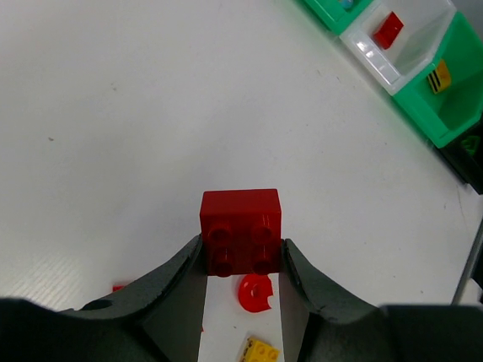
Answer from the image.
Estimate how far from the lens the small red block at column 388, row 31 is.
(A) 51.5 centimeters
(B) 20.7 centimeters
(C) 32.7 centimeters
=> (A) 51.5 centimeters
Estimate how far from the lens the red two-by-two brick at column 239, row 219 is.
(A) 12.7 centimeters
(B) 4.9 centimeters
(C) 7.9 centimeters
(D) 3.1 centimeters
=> (A) 12.7 centimeters
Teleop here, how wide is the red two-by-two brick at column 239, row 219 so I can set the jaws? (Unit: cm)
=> 3.0 centimeters
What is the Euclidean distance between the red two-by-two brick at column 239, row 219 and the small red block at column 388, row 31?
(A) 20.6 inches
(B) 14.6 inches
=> (A) 20.6 inches
